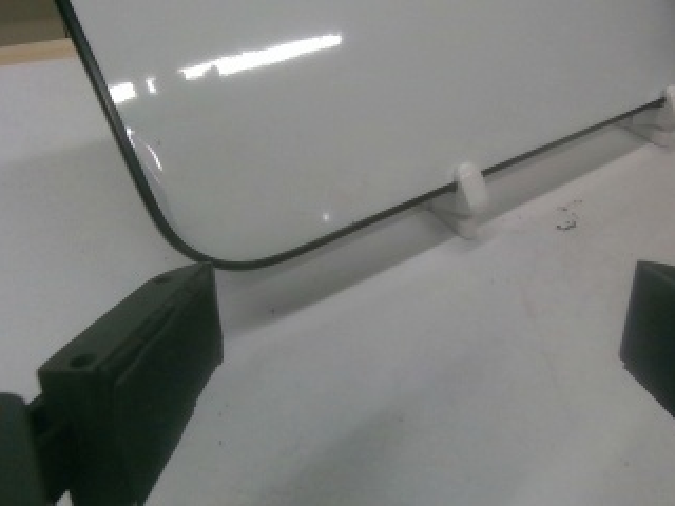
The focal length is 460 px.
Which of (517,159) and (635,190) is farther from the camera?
(635,190)

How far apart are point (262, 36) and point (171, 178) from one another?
0.194ft

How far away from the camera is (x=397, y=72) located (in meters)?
0.184

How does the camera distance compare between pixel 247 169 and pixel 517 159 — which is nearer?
pixel 247 169

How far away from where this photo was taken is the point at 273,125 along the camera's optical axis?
0.166 m

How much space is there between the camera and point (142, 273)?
20.0 centimetres

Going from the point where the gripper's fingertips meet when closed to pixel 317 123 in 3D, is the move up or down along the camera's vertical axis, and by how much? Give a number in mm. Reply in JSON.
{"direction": "up", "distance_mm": 56}

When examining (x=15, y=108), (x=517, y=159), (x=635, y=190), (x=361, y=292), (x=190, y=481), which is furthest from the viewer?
(x=15, y=108)

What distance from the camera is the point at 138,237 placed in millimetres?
214

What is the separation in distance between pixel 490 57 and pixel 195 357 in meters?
0.188

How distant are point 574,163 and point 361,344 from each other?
0.178 m

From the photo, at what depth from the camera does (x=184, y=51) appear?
0.154 metres

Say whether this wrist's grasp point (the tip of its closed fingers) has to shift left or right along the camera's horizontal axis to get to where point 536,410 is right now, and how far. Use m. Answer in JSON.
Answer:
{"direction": "right", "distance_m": 0.051}

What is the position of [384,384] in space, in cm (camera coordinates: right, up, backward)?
(1.7, -4.7, -16.4)

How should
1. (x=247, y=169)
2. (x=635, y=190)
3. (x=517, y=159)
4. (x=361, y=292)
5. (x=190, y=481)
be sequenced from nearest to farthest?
(x=190, y=481)
(x=247, y=169)
(x=361, y=292)
(x=517, y=159)
(x=635, y=190)

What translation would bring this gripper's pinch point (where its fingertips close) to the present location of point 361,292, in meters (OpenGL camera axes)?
(-0.009, -0.009, -0.080)

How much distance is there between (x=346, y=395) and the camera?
0.529 feet

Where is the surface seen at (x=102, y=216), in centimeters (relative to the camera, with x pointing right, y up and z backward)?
(-10.9, 1.7, -22.3)

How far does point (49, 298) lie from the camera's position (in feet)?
0.625

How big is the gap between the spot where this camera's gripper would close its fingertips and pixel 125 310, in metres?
0.064

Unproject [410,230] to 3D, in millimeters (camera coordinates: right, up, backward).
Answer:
(35, 11, -217)

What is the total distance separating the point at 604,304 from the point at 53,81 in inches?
13.70

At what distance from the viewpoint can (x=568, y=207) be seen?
0.231 m

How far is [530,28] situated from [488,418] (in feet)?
0.594

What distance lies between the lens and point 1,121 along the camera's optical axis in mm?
278

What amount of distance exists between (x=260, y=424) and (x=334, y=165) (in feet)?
0.315

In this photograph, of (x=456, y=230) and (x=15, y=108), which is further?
(x=15, y=108)
